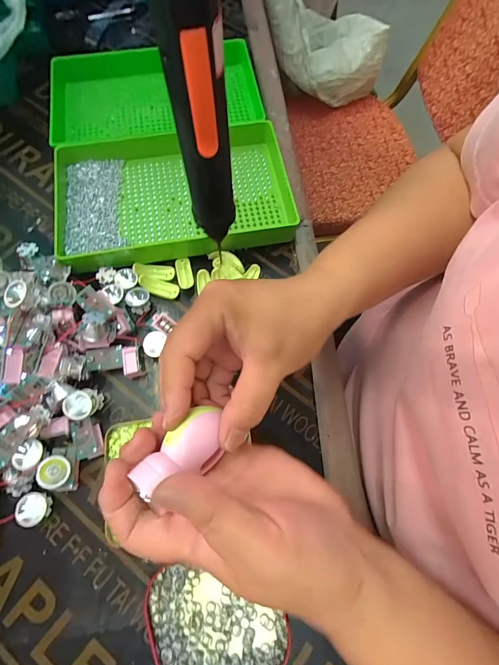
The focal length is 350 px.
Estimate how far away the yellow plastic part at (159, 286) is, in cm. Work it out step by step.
Endpoints: (138, 281), (179, 294)
Physical size ~ 4.5 cm
Size in the image = sqrt((179 - 138)**2 + (294 - 281)**2) = 43 px
Depth = focal length * physical size / size in the image = 350 * 4.5 / 43 = 36.6 cm
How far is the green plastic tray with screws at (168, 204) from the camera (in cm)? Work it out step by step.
Endpoints: (54, 221), (291, 190)
Physical size ~ 26.9 cm
Size in the image = sqrt((291 - 54)**2 + (221 - 190)**2) = 239 px
Depth = focal length * physical size / size in the image = 350 * 26.9 / 239 = 39.4 cm
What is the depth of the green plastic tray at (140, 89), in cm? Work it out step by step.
Endpoints: (50, 104), (256, 82)
Physical size ~ 26.3 cm
Size in the image = sqrt((256 - 50)**2 + (104 - 82)**2) = 207 px
Depth = focal length * physical size / size in the image = 350 * 26.3 / 207 = 44.5 cm
